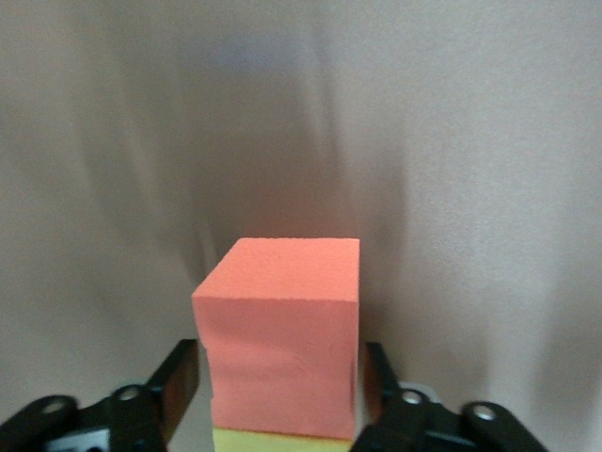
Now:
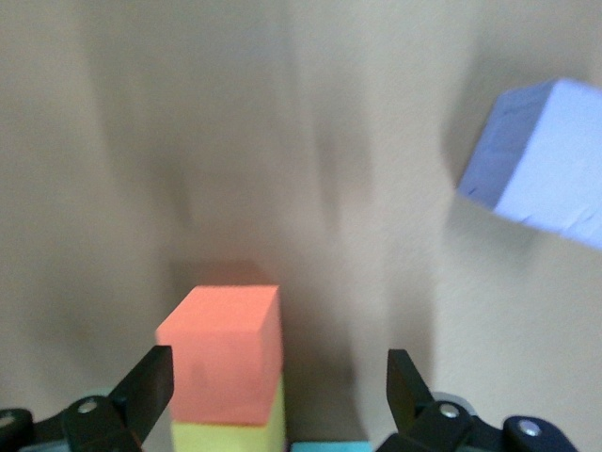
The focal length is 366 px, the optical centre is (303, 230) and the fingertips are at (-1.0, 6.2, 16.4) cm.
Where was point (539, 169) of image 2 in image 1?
out of view
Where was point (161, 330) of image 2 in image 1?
[198, 296]
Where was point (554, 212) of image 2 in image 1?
out of view
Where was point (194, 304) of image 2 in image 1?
[241, 262]
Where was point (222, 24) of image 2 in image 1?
out of view
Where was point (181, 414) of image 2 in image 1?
[229, 416]
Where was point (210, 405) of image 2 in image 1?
[270, 406]
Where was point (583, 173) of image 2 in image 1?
out of view
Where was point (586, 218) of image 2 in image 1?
out of view
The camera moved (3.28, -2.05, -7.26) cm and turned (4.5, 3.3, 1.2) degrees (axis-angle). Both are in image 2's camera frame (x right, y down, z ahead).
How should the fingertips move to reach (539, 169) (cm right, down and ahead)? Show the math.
Same point in image 1: out of view, so can't triangulate
Estimated depth ≈ 15.8 cm
Right of the camera = (x − centre x) × depth ÷ focal length = (539 − 303) × 15.8 ÷ 366 = 10.2 cm
Down from the camera = (y − centre y) × depth ÷ focal length = (169 − 230) × 15.8 ÷ 366 = -2.6 cm
Offset = (right, down, depth) − fingertips = (10.2, -2.6, 15.8) − (-1.0, 6.2, 16.4) = (11.2, -8.8, -0.6) cm
Between the fingers? no
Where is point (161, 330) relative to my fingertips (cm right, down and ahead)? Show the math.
Same point in image 1: (198, 296)
Lens distortion: small, but the parallax is too slight for a reliable depth
Estimated depth ≈ 19.4 cm
Right of the camera = (x − centre x) × depth ÷ focal length = (161 − 303) × 19.4 ÷ 366 = -7.5 cm
Down from the camera = (y − centre y) × depth ÷ focal length = (330 − 230) × 19.4 ÷ 366 = 5.3 cm
Offset = (right, down, depth) − fingertips = (-7.5, 5.3, 19.4) − (-1.0, 6.2, 16.4) = (-6.5, -0.9, 3.0) cm
Between the fingers? no
